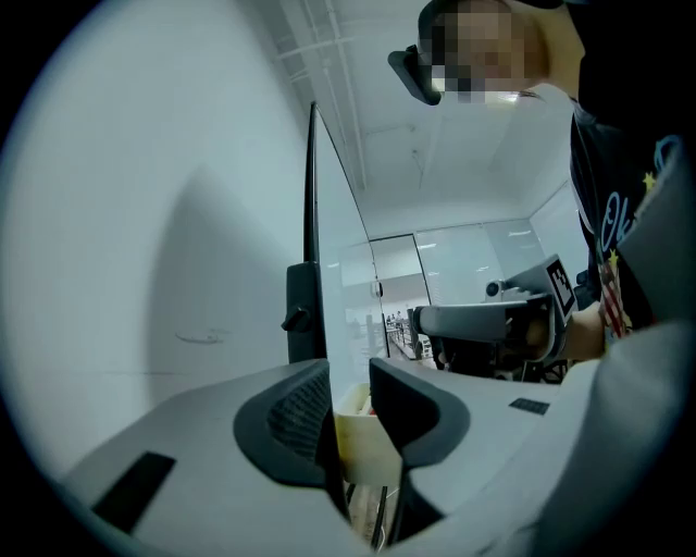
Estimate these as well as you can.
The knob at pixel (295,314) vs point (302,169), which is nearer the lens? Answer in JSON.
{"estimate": "knob at pixel (295,314)"}

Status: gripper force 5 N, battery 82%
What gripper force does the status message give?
The status message gives a gripper force of 5 N.

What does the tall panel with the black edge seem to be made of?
It seems to be made of glass.

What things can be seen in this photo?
There are gripper jaws, a person in a dark printed shirt, a hand-held device, a white wall, a glass door or panel with a black latch, and a pale yellow container.

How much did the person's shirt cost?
The photo can't show what the shirt cost, so I can't tell.

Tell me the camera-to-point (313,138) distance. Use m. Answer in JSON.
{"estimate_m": 0.246}

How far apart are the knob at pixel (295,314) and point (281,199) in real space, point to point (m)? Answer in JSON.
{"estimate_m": 0.804}

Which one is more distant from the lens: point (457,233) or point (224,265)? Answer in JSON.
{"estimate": "point (457,233)"}

